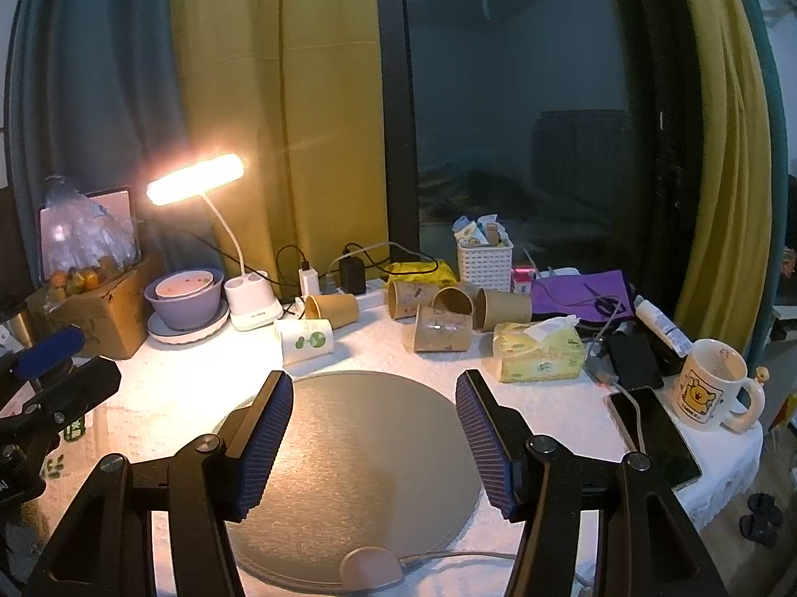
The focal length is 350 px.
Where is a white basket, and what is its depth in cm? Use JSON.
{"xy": [483, 266], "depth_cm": 60.7}
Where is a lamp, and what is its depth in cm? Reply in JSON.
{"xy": [255, 306], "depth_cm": 64.5}
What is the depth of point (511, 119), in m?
0.700
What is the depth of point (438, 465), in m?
0.316
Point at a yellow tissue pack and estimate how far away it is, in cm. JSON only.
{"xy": [523, 357], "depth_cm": 40.7}
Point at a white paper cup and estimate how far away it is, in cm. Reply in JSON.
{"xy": [305, 339], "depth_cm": 49.2}
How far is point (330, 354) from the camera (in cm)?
53.2
